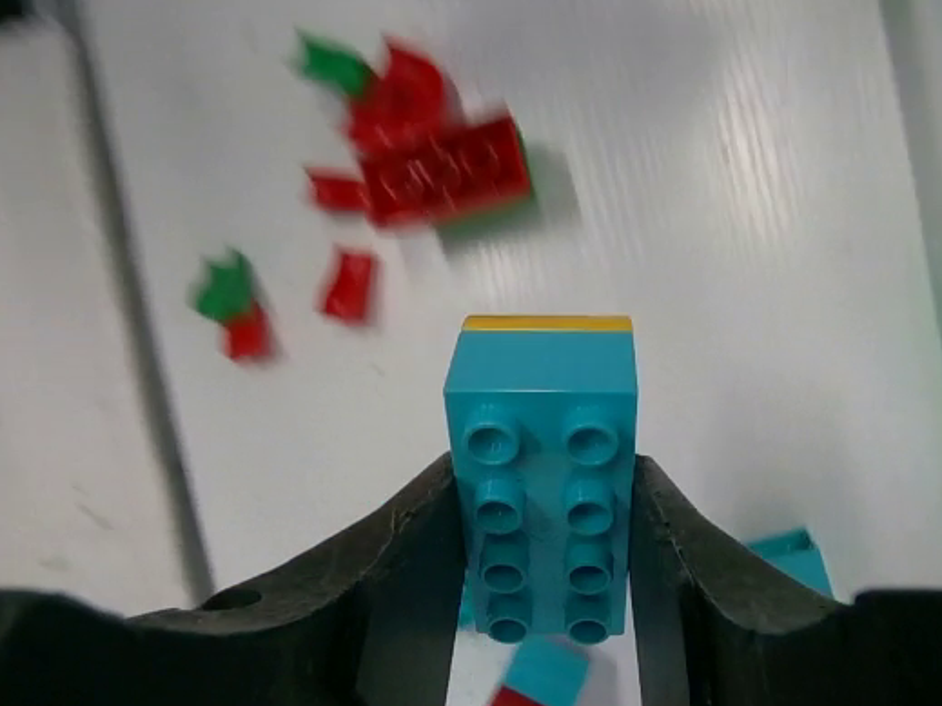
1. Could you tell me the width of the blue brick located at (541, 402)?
About 0.030 meters across.
